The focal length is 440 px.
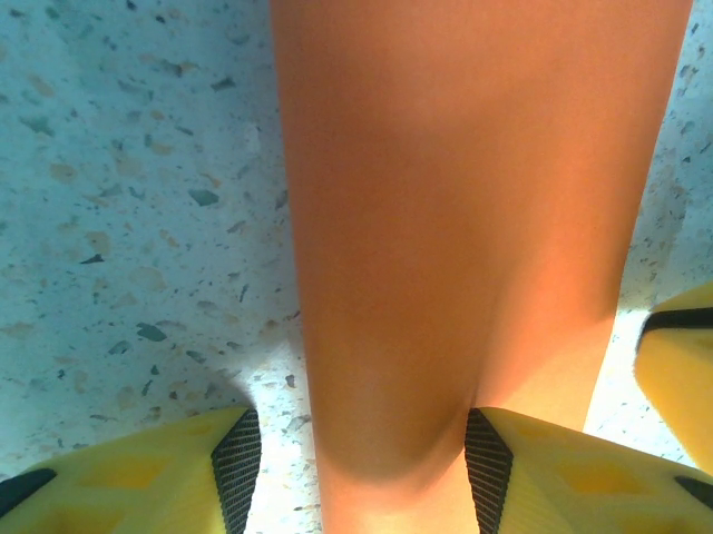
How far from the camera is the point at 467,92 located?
0.073 m

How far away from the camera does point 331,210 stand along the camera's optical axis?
0.241 feet

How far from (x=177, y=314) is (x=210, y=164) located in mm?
28

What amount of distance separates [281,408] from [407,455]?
0.032 metres

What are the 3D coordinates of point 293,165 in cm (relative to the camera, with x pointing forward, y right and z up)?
(7.1, -1.0, 1.7)

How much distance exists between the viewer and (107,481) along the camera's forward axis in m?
0.062

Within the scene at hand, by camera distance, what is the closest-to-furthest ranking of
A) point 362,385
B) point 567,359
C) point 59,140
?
point 59,140
point 362,385
point 567,359

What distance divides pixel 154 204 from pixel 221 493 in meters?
0.048

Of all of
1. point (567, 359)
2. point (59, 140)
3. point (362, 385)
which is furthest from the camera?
point (567, 359)

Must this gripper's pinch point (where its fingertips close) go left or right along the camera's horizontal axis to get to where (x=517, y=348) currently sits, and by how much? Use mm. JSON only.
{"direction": "right", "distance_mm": 38}

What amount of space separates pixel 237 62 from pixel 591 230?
82 millimetres

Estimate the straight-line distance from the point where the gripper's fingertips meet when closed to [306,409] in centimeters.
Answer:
1.3

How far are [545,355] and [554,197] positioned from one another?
0.141 feet

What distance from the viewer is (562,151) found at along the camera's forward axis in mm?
86

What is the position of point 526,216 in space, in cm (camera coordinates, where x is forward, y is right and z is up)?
(8.9, 3.5, 1.0)

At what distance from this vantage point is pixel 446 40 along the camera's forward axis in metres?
0.068

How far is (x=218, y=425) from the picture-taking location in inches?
3.06

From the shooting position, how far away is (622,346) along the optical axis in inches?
4.91

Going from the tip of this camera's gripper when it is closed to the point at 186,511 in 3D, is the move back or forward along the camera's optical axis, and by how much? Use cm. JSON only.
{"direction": "back", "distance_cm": 3.5}

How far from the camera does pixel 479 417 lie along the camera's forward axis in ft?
0.271

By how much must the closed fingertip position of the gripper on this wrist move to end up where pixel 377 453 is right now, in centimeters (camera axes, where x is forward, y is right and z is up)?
(0.6, 0.3, -0.9)

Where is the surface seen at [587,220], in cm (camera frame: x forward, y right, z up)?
(9.7, 5.2, 1.0)

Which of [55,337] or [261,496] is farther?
[261,496]

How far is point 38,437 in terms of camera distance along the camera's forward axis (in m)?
0.078

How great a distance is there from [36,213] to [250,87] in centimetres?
3.7

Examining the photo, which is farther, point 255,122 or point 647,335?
point 647,335
